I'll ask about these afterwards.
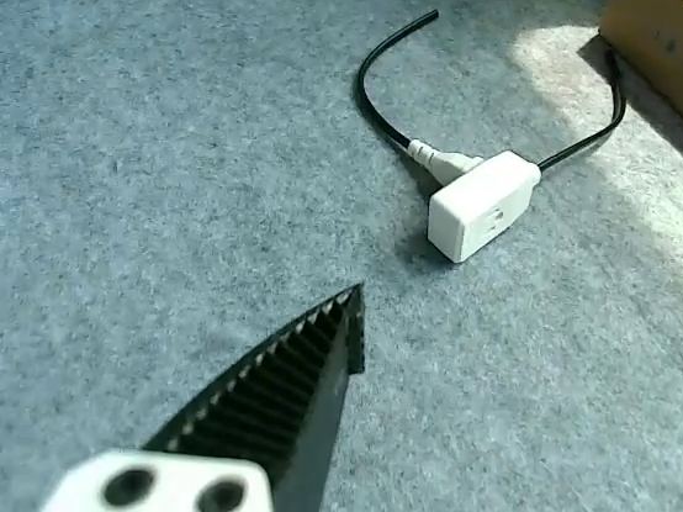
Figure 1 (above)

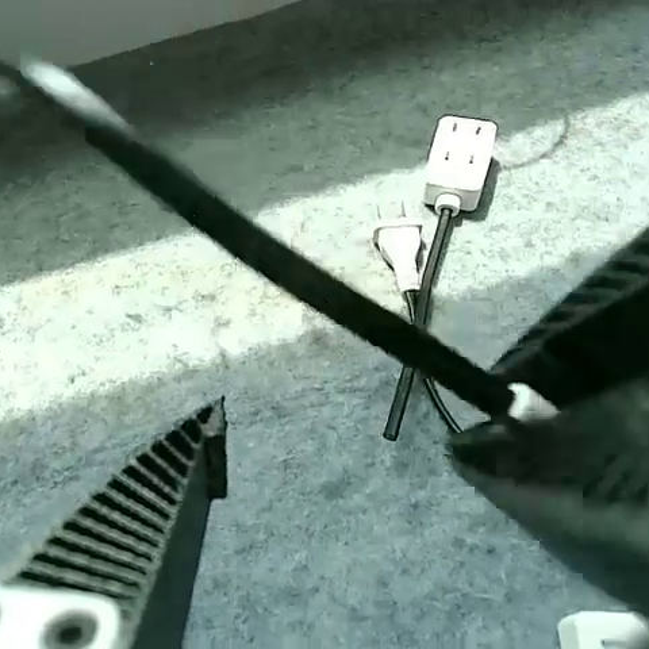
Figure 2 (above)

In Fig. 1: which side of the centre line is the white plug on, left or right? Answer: right
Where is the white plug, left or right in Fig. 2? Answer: right
